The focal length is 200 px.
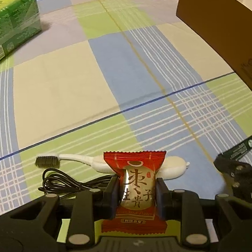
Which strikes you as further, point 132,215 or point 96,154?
point 96,154

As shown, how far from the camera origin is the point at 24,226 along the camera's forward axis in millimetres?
61

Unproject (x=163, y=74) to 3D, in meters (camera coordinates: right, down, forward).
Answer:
(0.057, -0.081, 0.302)

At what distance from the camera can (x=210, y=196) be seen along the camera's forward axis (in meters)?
0.206

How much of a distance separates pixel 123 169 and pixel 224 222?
0.296ft

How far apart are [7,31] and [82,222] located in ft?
1.165

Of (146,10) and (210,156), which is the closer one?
(210,156)

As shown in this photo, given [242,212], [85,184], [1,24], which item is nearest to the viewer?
[242,212]

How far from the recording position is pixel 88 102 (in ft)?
0.889

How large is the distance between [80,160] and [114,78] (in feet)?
0.448

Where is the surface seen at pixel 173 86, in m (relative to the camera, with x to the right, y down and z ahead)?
(0.070, -0.059, 0.289)

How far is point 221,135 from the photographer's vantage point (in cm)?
24.9

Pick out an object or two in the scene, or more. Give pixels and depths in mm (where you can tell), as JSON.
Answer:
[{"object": "coiled black cable", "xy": [61, 181]}, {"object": "white toothbrush", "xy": [102, 165]}, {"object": "checked cloth", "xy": [61, 91], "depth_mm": 280}, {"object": "red sachet", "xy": [134, 177], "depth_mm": 144}]

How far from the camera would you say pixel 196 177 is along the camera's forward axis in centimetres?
21.9

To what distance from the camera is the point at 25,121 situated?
25.3cm

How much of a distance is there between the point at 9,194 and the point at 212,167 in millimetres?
248

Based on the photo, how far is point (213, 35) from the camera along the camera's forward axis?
1.089ft

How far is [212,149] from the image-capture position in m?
0.238
